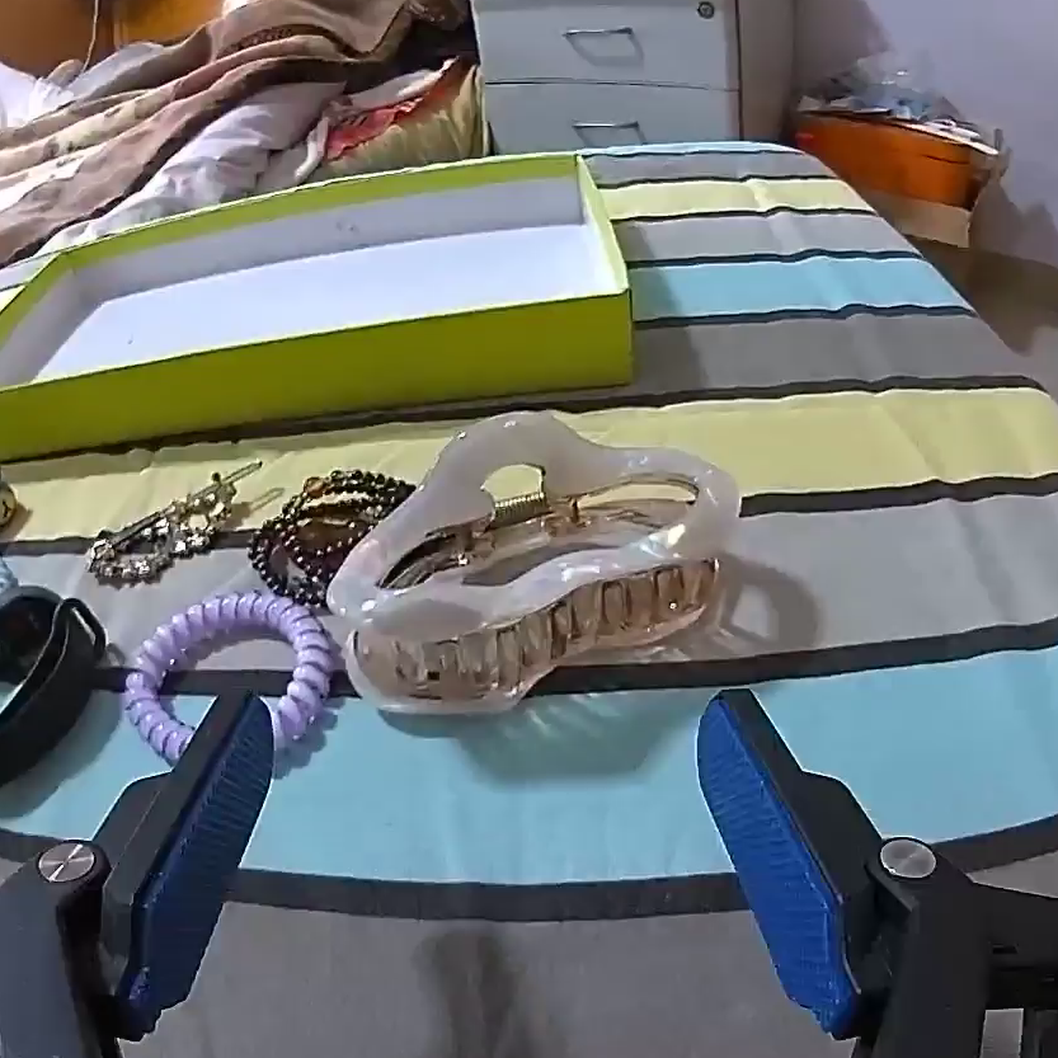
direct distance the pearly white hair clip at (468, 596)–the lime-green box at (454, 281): 20.5 centimeters
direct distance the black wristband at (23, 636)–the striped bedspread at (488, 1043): 16.2 centimeters
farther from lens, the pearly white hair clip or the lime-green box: The lime-green box
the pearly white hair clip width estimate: 5.2 centimeters
